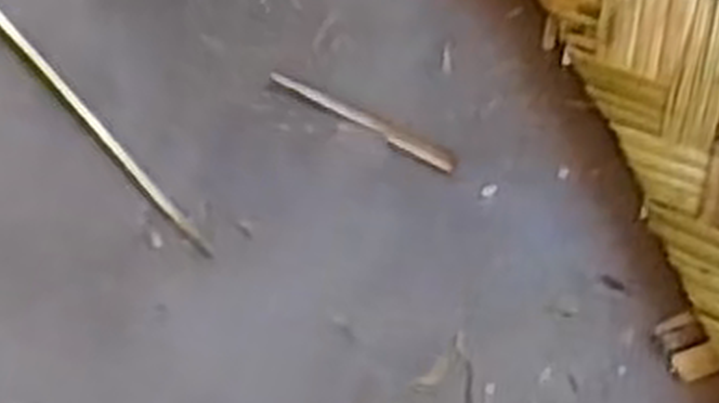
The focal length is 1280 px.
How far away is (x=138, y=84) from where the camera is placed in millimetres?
447

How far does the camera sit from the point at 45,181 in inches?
17.70

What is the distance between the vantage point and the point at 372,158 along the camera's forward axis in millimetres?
433

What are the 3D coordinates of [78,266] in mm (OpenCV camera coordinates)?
(-92, 21, 445)

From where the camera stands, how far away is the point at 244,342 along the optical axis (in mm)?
433

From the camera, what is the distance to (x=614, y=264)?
0.416 meters

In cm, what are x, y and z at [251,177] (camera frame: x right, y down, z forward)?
(-3.6, -0.8, 43.8)

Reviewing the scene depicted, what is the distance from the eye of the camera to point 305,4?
1.450ft

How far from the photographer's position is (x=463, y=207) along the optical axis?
427 mm

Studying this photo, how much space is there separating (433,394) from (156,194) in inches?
4.51

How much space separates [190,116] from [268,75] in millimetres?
30

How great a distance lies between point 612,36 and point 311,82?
10.4 cm

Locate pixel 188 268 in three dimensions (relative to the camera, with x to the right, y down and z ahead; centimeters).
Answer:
(-5.6, 2.2, 43.9)

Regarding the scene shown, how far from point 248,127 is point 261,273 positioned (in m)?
0.049

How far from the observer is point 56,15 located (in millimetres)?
455

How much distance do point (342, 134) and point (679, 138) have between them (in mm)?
113

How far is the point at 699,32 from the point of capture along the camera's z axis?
15.43 inches

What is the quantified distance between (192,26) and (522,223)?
0.132m
